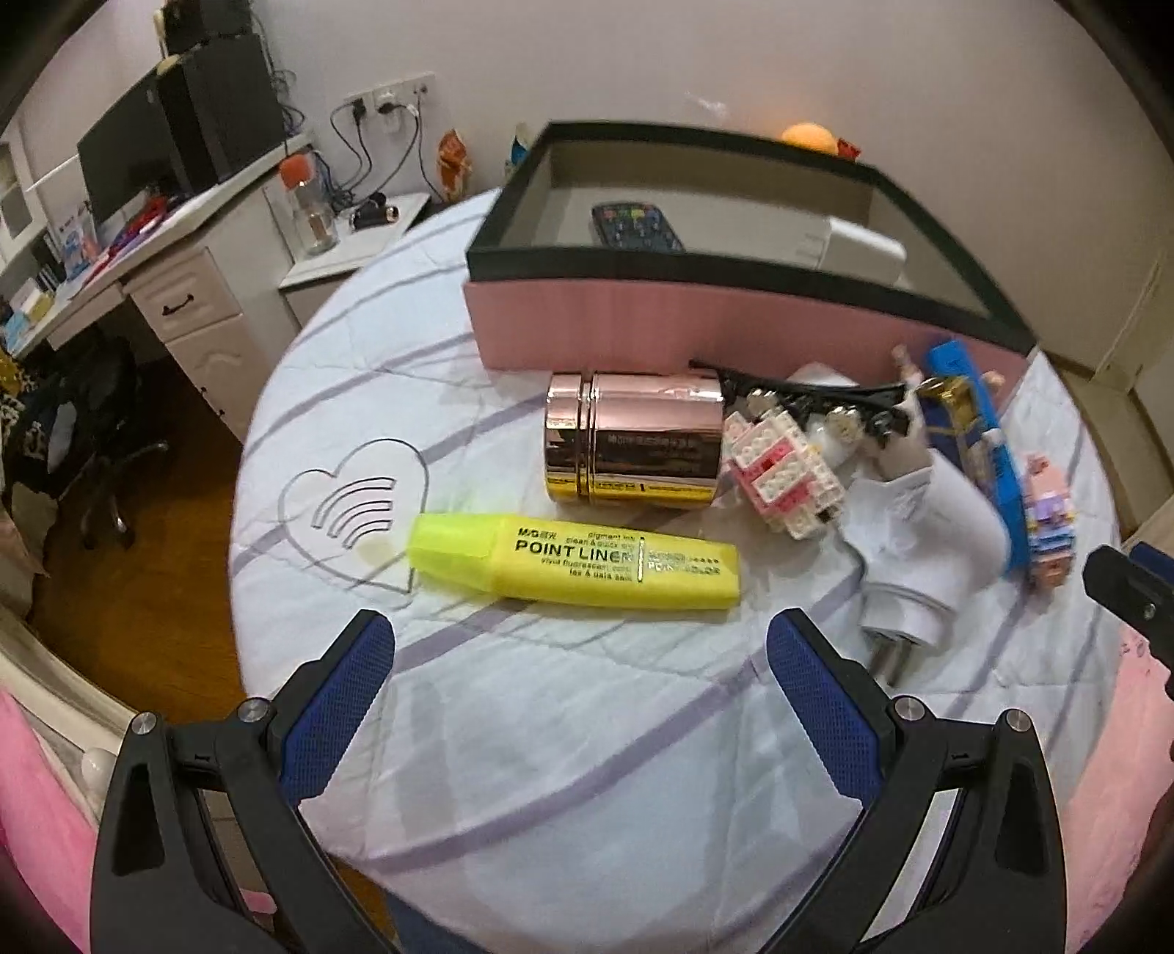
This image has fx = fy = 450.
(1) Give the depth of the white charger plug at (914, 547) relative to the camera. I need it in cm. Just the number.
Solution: 10.6
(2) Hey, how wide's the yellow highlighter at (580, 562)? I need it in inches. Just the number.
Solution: 1.0
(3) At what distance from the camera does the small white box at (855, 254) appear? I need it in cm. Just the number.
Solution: 19.8
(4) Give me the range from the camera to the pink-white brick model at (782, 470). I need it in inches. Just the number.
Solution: 4.6
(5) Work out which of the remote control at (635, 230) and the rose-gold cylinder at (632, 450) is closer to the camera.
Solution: rose-gold cylinder
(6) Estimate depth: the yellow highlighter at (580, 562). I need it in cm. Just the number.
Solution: 13.0
